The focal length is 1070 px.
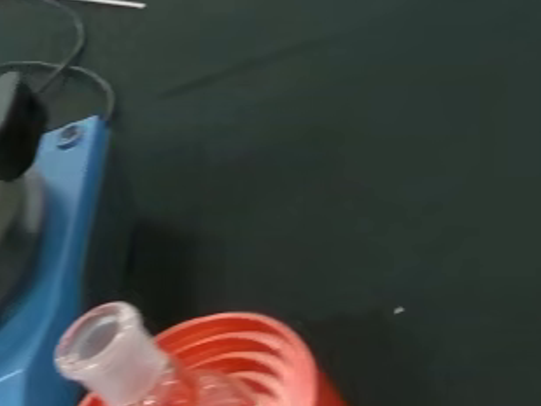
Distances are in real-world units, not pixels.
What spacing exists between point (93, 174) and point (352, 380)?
150 mm

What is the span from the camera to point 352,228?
446 millimetres

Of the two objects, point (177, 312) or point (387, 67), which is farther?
point (387, 67)

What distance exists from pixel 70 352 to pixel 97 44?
14.77 inches

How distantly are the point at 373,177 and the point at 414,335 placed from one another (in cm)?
9.5

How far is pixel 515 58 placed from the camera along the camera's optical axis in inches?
18.81

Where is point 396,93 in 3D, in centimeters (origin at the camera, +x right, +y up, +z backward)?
(5.9, 5.1, -49.9)

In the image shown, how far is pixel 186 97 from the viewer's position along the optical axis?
0.577m

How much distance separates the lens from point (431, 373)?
37.4 centimetres

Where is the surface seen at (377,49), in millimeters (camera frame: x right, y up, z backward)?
(53, 76, -530)

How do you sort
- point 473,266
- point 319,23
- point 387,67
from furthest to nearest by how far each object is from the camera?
point 319,23 → point 387,67 → point 473,266

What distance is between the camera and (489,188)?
1.400 feet

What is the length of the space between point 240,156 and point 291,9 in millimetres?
115

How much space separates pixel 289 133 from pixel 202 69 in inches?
3.89

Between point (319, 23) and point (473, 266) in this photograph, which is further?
point (319, 23)

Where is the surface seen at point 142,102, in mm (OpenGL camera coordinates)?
(-68, 54, -592)

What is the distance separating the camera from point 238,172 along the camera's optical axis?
509mm

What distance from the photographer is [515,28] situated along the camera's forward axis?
1.619ft

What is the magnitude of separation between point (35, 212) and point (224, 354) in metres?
0.106

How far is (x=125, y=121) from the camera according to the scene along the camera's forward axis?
23.05 inches

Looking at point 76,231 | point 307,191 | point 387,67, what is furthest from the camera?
point 387,67

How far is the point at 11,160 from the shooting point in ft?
1.259

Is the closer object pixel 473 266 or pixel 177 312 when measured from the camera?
pixel 473 266
